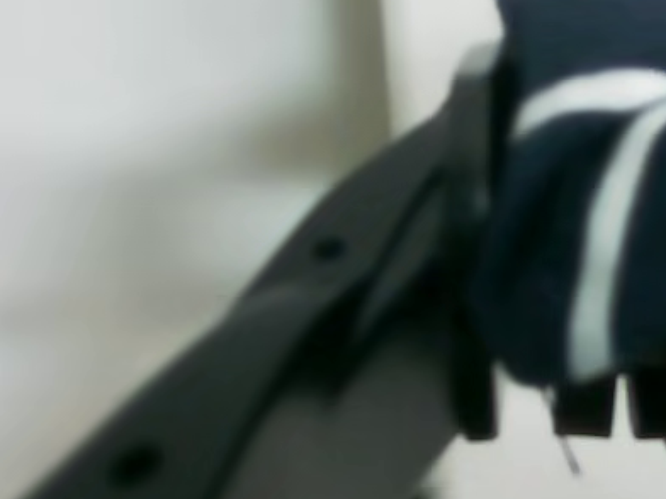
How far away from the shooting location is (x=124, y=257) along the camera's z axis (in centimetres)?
57.6

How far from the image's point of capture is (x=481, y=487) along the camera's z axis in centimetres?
46.7

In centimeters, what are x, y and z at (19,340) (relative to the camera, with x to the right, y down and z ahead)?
(-15.9, 4.5, 54.9)

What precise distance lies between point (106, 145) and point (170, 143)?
0.04 meters

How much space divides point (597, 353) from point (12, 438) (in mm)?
504

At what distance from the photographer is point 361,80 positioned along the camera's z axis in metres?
0.65

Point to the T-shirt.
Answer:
(626, 199)

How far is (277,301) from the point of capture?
0.269 ft

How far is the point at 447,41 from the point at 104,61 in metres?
0.20

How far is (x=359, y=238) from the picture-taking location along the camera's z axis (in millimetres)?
88

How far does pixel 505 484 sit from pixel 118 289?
9.91 inches

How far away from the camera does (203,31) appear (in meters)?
0.60

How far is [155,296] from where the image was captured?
58.3 centimetres

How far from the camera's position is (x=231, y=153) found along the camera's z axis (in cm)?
60.7

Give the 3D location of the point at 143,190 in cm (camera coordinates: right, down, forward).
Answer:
(-10.6, -3.6, 58.3)
